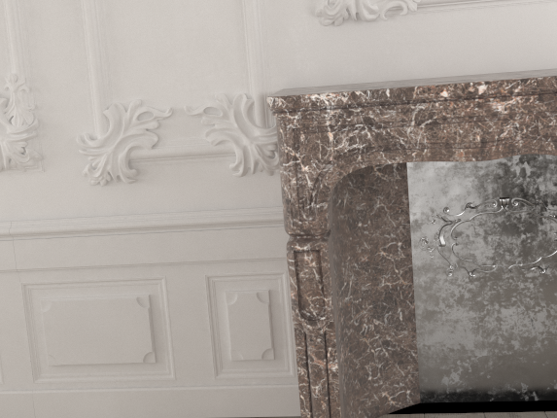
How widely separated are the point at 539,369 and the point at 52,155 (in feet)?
6.57

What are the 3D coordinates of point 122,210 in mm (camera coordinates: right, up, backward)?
(-587, -5, -3232)

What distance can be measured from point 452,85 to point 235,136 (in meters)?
0.89

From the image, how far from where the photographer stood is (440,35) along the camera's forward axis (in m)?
2.97

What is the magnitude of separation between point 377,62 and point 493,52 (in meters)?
0.40

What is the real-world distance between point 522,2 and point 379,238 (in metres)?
0.96

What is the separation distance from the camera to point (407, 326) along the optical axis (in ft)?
10.7

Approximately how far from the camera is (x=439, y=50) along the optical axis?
2.98 meters

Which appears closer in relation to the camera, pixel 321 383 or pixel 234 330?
pixel 321 383

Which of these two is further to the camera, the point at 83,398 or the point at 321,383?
the point at 83,398

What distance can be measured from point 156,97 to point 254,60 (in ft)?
1.30

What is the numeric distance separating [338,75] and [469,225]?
29.2 inches

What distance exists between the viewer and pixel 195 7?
10.0 ft

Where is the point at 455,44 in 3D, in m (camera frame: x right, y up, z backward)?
(0.61, 0.57, -2.97)

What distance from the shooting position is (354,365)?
3.12m

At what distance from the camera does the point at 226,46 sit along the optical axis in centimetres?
307

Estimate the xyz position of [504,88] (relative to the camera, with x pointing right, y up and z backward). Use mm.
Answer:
(662, 352, -2518)

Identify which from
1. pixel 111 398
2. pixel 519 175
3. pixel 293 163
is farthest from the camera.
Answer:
pixel 111 398

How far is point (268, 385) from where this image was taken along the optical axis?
3275 mm

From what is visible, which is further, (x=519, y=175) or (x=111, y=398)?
(x=111, y=398)

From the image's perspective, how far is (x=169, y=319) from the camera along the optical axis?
3.28 m

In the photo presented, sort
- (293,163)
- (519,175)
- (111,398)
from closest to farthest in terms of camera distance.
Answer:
(293,163) < (519,175) < (111,398)

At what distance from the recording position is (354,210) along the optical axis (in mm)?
3064
